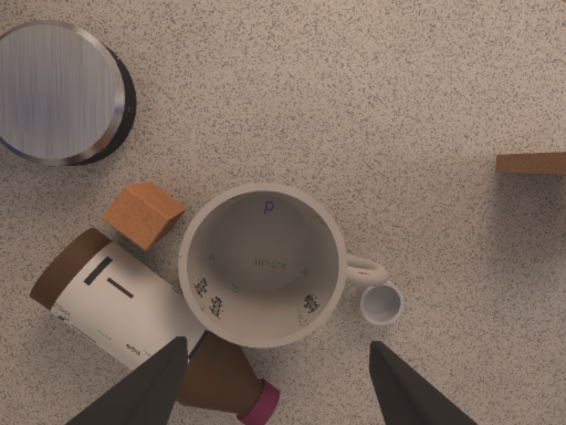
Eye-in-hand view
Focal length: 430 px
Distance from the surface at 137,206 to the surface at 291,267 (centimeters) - 11 cm
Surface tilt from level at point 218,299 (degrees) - 84°
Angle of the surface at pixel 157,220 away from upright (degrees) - 89°
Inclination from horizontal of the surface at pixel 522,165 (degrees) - 90°
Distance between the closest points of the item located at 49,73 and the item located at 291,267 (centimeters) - 7 cm
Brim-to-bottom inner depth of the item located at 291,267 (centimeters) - 7 cm
